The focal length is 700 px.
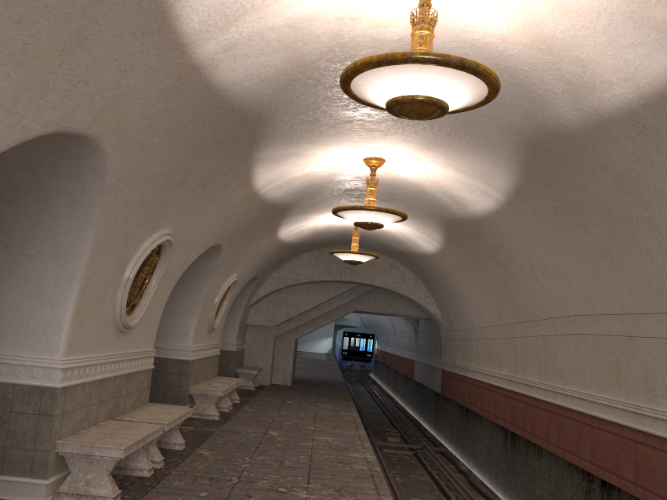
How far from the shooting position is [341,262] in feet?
61.5

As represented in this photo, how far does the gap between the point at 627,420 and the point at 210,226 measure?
18.3 ft

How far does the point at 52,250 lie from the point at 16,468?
190 cm

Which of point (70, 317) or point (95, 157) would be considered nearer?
point (95, 157)

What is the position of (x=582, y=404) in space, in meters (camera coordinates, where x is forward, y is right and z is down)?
(8.84, 3.13, 1.94)

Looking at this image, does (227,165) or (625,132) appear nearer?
(625,132)

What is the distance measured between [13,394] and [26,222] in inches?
59.2

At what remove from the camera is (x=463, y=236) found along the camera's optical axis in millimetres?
11712

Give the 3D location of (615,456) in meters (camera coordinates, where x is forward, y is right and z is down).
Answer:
(7.79, 3.12, 2.28)

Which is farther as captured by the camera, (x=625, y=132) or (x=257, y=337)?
(x=257, y=337)

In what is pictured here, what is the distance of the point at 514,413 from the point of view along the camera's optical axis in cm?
1188

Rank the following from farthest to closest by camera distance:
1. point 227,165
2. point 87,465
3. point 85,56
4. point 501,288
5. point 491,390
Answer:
1. point 491,390
2. point 501,288
3. point 227,165
4. point 87,465
5. point 85,56

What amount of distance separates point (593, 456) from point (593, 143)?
13.8 ft

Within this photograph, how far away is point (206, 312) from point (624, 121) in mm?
8828

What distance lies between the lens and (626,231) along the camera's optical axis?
6.69 m

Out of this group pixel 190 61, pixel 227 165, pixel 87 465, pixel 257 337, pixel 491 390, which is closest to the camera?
pixel 190 61

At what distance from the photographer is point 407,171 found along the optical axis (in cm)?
967

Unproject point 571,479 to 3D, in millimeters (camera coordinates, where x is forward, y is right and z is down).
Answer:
(9298, 3146, 3030)

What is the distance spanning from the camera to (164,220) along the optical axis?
7456 mm

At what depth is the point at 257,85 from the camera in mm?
5922

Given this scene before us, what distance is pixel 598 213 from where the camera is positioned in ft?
22.9

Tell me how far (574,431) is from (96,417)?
5.94 m

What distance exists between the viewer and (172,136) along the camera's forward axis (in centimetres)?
590
